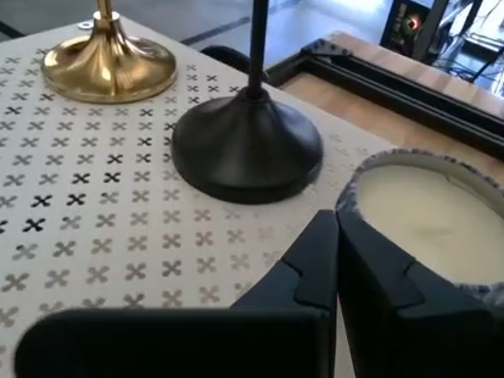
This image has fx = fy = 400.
How big is the sideways gap from the hand to the candle at pixel column 438, row 222, and which way?
Answer:
Roughly 38 millimetres right.
Let me know the depth of the candle at pixel column 438, row 222.
Answer:
Approximately 138 millimetres.
